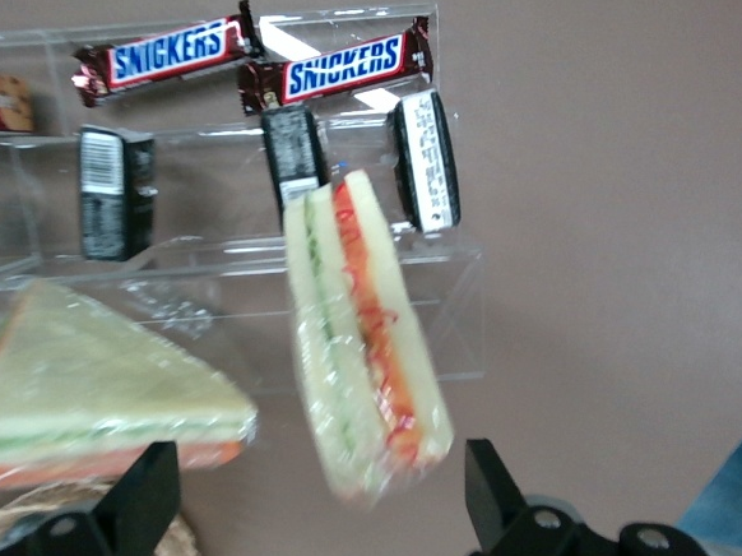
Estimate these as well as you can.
Break down the path from the hand to the sandwich seen at (358,339) into its three gripper-frame parts. Answer: 1.0 centimetres to the right, 1.9 centimetres up, 5.7 centimetres forward
